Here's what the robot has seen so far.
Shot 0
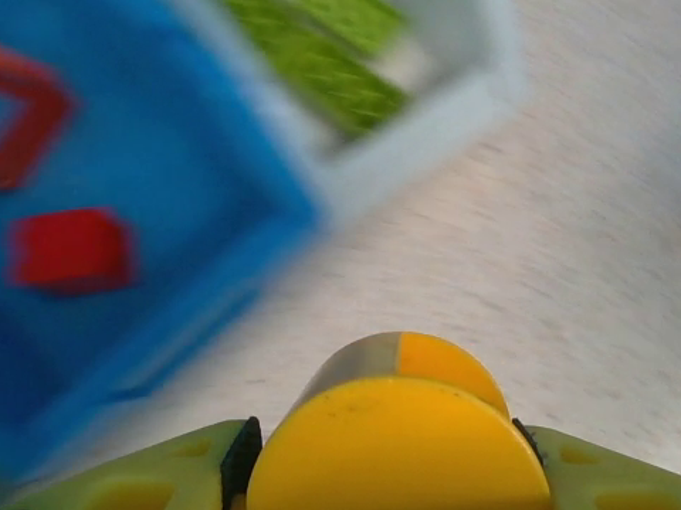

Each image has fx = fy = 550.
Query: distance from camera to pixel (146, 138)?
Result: 30.1 cm
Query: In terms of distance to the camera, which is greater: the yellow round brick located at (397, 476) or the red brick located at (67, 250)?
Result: The red brick
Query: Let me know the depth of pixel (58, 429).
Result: 20.9 cm
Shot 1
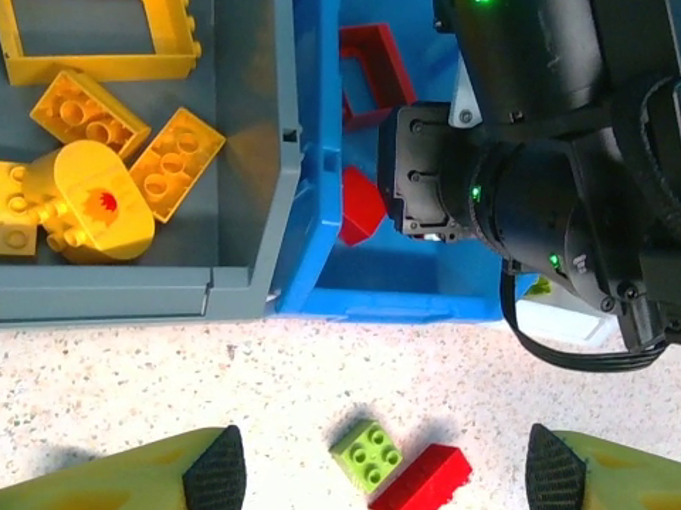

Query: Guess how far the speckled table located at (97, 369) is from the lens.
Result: 30.5 cm
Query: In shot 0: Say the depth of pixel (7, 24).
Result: 32.0 cm
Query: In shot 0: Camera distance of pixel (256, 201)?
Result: 28.8 cm
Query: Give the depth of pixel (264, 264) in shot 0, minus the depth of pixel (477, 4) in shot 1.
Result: 7.6 cm
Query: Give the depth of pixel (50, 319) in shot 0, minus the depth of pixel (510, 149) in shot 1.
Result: 7.0 cm
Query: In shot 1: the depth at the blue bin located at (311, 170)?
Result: 26.6 cm
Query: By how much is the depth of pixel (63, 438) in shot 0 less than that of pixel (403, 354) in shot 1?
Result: 17.7 cm
